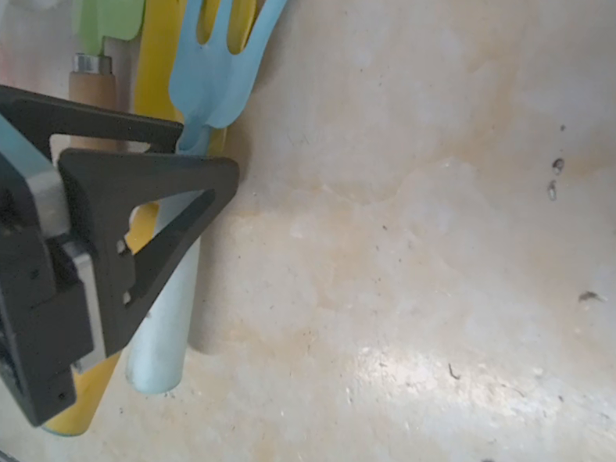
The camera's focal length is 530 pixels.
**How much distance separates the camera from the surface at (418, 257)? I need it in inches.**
7

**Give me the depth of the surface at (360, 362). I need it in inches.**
8

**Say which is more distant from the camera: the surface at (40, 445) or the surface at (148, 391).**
surface at (40, 445)

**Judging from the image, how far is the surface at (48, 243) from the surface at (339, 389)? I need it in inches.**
5

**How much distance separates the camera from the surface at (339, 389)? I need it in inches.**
8

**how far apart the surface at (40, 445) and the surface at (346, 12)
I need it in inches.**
14

